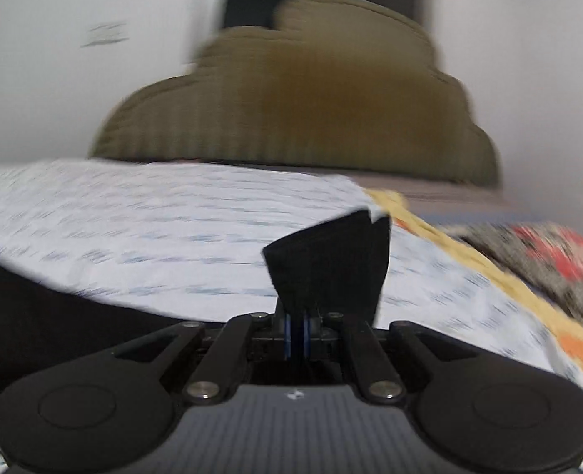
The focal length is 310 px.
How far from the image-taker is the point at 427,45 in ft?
3.79

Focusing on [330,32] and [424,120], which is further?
[424,120]

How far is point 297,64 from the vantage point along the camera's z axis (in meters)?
1.06

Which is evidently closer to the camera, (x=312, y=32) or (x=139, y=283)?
(x=139, y=283)

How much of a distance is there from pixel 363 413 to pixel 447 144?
63.43 inches

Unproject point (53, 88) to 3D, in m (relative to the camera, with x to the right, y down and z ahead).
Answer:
(-0.968, -0.588, 0.867)

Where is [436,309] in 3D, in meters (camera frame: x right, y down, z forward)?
(0.166, 0.084, 0.323)

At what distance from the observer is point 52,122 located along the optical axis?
0.92 meters

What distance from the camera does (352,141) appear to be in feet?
4.11

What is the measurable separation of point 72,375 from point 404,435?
7.2 cm

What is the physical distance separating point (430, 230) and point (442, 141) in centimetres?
101.1

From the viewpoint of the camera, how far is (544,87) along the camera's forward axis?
1.13 m

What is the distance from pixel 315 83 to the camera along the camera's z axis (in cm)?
111.0

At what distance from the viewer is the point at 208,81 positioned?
1011 mm

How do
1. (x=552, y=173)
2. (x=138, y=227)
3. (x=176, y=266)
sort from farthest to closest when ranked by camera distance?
(x=552, y=173)
(x=138, y=227)
(x=176, y=266)

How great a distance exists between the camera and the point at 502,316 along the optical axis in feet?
0.99

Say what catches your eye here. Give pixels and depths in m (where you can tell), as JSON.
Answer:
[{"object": "black fabric pants", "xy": [333, 265]}, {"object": "white script-printed sheet", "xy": [138, 227], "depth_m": 0.404}]

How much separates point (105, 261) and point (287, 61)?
3.407 ft
